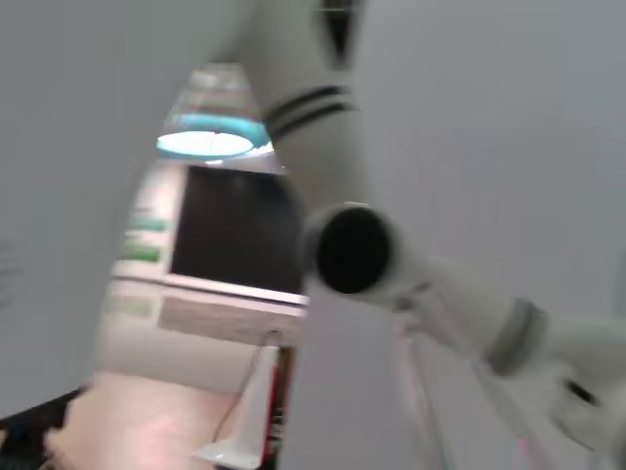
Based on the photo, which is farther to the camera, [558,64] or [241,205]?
[241,205]

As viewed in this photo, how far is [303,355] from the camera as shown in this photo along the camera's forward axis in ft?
2.662

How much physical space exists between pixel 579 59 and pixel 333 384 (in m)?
0.523

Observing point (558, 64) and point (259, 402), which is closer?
point (558, 64)

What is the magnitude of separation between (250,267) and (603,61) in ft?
6.988

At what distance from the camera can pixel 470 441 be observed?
0.733 m

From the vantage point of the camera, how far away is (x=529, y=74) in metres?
0.766

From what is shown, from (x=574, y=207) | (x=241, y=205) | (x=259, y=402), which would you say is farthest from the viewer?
(x=241, y=205)

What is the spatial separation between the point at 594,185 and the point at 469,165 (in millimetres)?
149

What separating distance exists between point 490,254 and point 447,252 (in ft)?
0.174

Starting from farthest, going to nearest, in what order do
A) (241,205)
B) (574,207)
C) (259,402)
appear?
(241,205), (259,402), (574,207)

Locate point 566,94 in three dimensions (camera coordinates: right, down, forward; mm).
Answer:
(309, -178, 747)

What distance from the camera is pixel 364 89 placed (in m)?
0.829

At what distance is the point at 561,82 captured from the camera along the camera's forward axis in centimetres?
75.2

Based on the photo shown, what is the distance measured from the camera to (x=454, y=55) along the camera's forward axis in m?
0.799

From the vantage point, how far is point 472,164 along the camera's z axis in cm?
76.8

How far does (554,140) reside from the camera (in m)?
0.741

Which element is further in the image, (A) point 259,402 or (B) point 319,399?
(A) point 259,402

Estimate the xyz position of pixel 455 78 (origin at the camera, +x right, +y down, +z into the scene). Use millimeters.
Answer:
(181, -210, 794)

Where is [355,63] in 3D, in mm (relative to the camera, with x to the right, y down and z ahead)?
(51, -245, 838)

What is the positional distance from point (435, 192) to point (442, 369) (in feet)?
0.748

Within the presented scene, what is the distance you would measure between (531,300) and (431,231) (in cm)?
14.8

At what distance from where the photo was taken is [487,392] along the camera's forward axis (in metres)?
0.733
